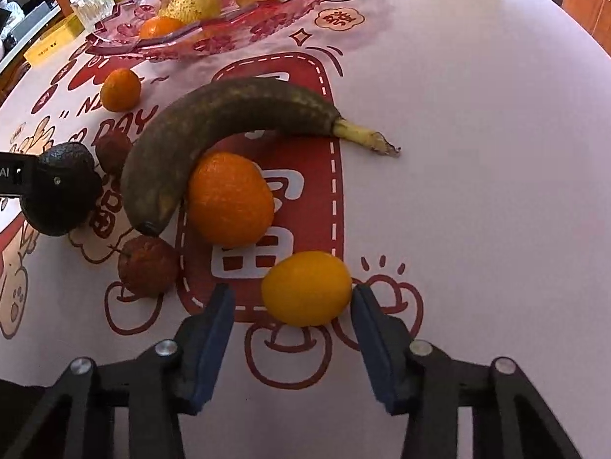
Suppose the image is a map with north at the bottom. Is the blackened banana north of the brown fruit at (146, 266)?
no
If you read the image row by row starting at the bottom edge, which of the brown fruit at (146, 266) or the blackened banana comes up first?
the brown fruit
